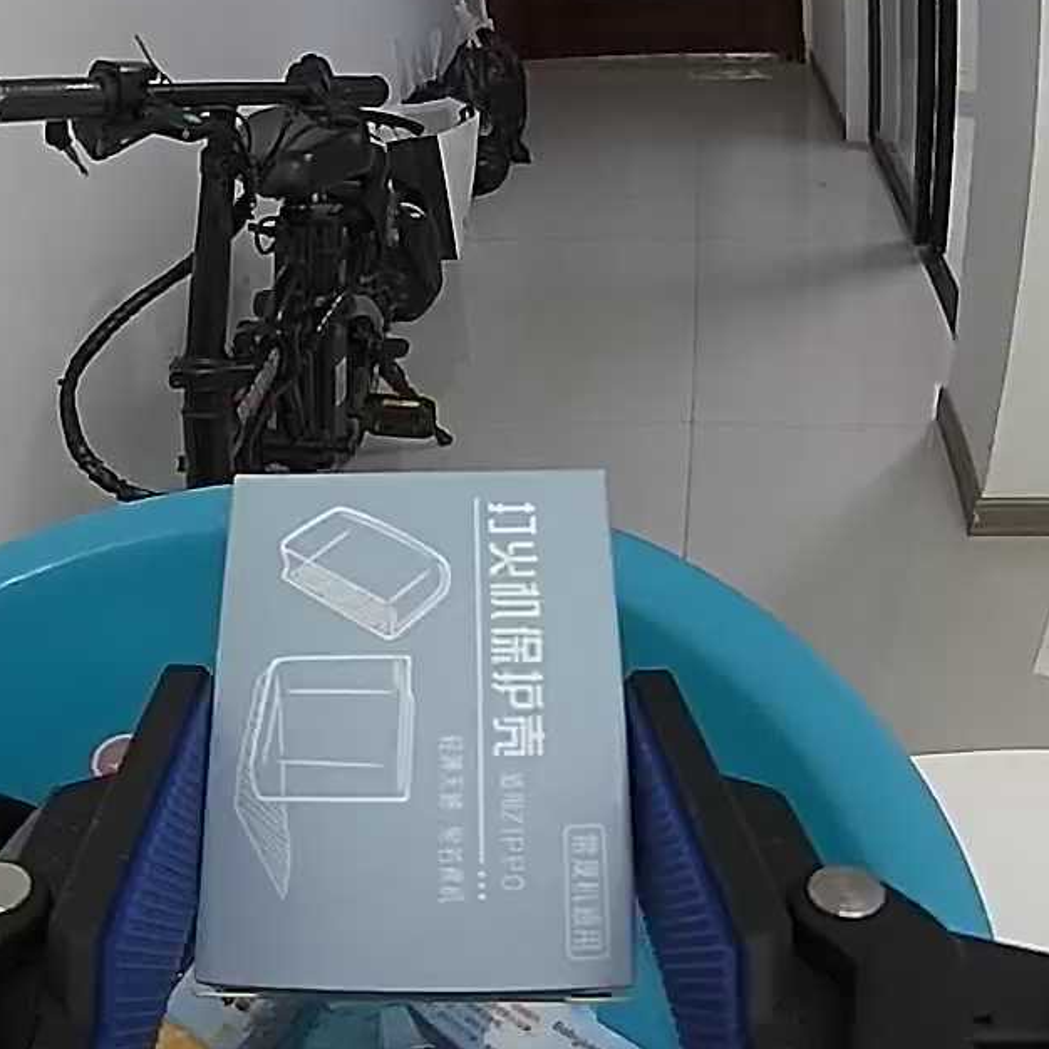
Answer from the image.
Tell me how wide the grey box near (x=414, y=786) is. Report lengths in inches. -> 1.7
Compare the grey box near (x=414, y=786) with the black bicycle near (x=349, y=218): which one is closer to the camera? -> grey box
